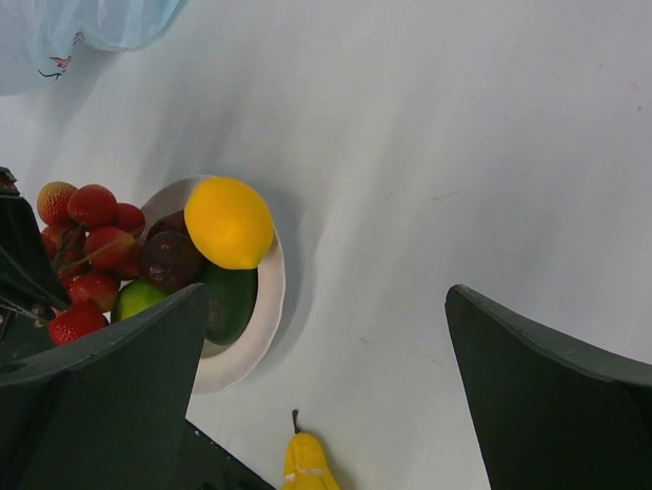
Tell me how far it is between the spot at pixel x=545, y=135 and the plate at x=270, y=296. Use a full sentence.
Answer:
In the real scene, the spot at pixel x=545, y=135 and the plate at x=270, y=296 are separated by 25.8 centimetres, point to point.
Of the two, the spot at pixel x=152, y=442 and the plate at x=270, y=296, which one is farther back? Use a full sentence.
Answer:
Between the spot at pixel x=152, y=442 and the plate at x=270, y=296, the object deeper in the scene is the plate at x=270, y=296.
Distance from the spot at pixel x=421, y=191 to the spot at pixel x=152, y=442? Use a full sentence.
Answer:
The distance of the spot at pixel x=152, y=442 from the spot at pixel x=421, y=191 is about 29.3 centimetres.
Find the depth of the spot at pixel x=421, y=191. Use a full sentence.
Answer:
The spot at pixel x=421, y=191 is at a depth of 35.1 centimetres.
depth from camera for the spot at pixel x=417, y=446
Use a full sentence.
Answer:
In camera coordinates, the spot at pixel x=417, y=446 has a depth of 33.0 centimetres.
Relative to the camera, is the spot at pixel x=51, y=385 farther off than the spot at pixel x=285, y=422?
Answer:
No
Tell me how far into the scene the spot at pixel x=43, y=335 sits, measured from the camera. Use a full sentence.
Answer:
By my estimate, the spot at pixel x=43, y=335 is 53.2 centimetres from the camera.
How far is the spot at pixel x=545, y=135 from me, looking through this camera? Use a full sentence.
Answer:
From the viewpoint of this photo, the spot at pixel x=545, y=135 is 31.5 centimetres away.
